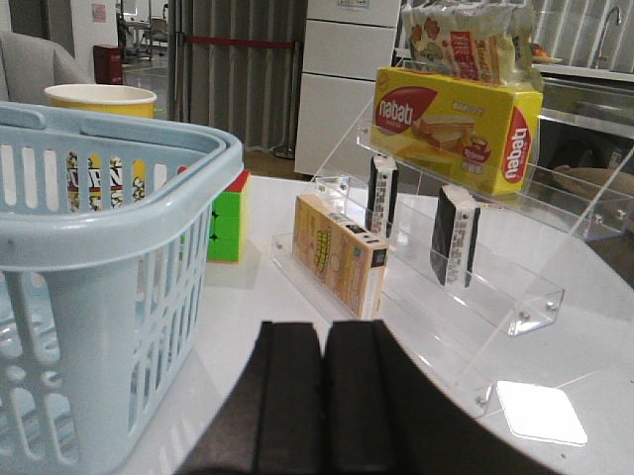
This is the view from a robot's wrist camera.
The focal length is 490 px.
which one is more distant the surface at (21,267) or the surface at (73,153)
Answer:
the surface at (73,153)
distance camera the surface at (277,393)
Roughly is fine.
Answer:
approximately 0.09 metres
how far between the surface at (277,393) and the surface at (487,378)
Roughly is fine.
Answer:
approximately 0.40 metres
